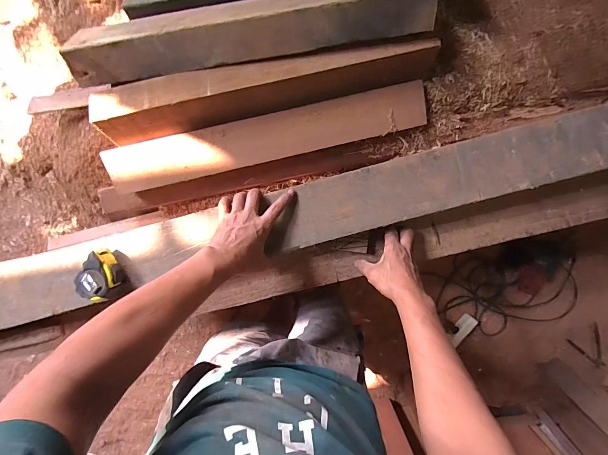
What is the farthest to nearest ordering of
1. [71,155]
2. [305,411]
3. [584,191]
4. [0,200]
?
[0,200]
[71,155]
[584,191]
[305,411]

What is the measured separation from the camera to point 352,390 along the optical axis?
514 mm

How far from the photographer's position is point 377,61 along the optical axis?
2.227ft

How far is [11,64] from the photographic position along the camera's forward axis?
1.113 m

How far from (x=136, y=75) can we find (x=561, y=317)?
1782 mm

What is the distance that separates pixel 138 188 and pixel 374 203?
0.570 metres

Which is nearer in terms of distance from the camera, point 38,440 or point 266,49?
point 38,440

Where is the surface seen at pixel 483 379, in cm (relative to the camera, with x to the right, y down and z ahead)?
(78.3, 66.2, 137.0)

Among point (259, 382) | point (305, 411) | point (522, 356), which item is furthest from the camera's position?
point (522, 356)

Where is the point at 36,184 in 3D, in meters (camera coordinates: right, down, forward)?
(-1.012, -0.161, 1.188)

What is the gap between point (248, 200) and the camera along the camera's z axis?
54.0cm

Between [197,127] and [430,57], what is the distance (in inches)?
21.51

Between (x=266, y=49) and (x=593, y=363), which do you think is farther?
(x=593, y=363)

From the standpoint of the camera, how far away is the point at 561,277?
1317 mm

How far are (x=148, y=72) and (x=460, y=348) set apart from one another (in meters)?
1.499

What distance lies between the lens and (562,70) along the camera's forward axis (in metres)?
0.792

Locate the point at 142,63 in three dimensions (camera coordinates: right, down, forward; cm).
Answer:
(-34.0, -34.7, 66.2)

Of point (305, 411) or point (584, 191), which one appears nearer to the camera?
point (305, 411)

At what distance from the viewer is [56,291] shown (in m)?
0.563

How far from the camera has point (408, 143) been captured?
0.799 m

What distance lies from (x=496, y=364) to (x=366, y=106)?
4.258 ft

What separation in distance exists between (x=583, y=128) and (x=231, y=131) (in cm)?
68.5

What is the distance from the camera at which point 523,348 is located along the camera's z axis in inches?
54.40
